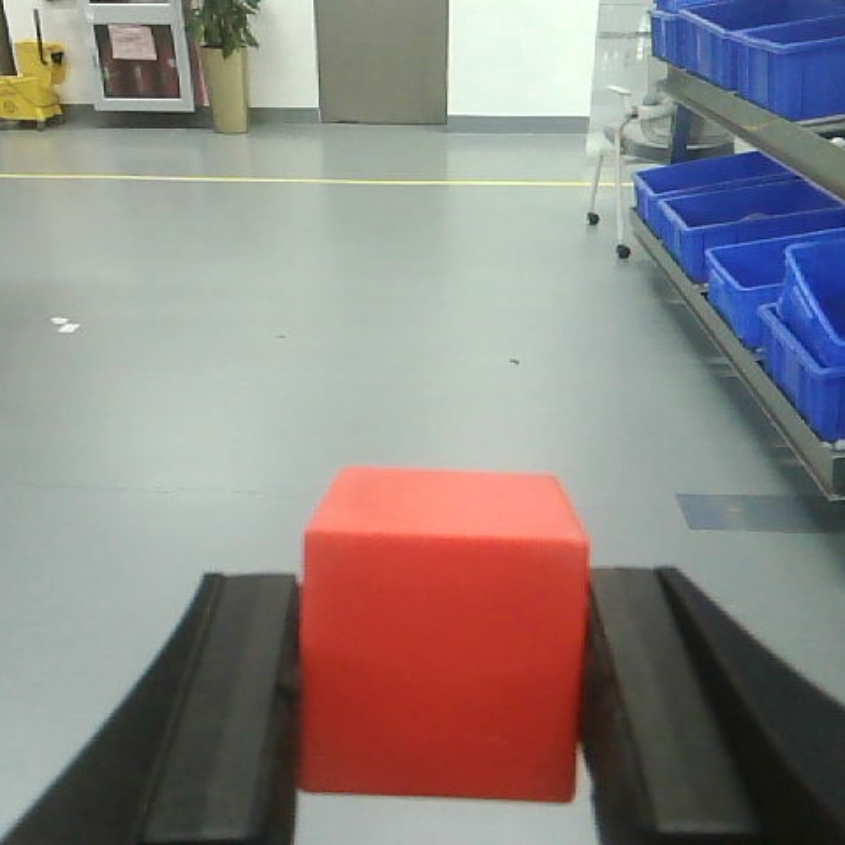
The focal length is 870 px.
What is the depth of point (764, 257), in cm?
228.5
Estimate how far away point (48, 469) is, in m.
2.000
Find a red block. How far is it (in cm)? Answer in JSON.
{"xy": [444, 590], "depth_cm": 10.3}
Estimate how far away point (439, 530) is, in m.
0.102
